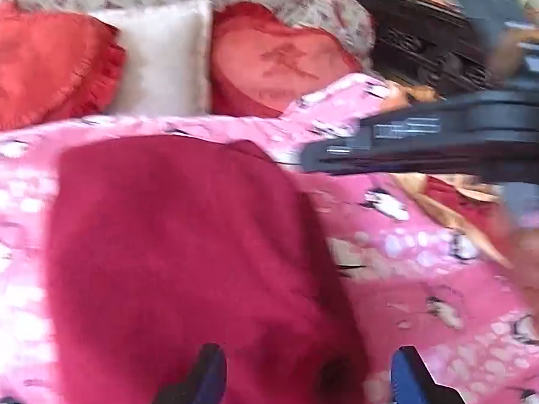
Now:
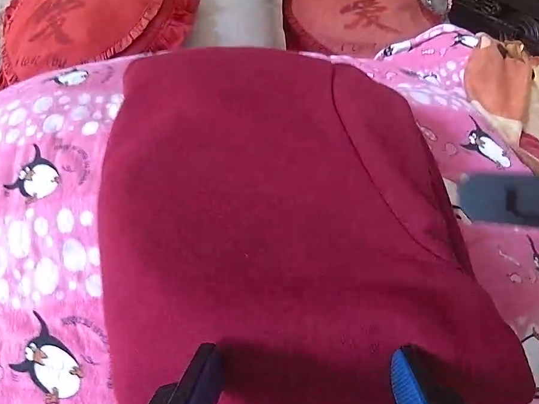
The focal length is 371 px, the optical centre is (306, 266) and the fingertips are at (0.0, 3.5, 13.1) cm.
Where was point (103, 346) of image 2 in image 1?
[58, 403]
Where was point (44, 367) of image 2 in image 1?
out of view
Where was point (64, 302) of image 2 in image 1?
[21, 367]
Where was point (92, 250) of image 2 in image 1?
[40, 321]
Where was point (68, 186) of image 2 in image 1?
[15, 263]
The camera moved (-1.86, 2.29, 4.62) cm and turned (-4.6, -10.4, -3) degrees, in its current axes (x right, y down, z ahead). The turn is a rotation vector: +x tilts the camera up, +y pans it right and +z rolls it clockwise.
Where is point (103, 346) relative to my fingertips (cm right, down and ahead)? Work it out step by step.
Same point in image 1: (58, 403)
Lens distortion: too large to triangulate
Estimated depth ≈ 19.1 cm
Right of the camera ≈ -12.0 cm
Down from the camera ≈ 4.7 cm
Offset = (right, down, depth) - fingertips = (-12.0, 4.7, 19.1) - (0.0, 3.5, 13.1) = (-12.0, 1.2, 6.0) cm
Between the fingers? no
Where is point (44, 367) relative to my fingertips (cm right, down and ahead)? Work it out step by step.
Same point in image 1: out of view, so can't triangulate
Estimated depth ≈ 17.7 cm
Right of the camera ≈ -15.9 cm
Down from the camera ≈ 6.1 cm
Offset = (right, down, depth) - fingertips = (-15.9, 6.1, 17.7) - (0.0, 3.5, 13.1) = (-15.9, 2.6, 4.6) cm
Between the fingers? no
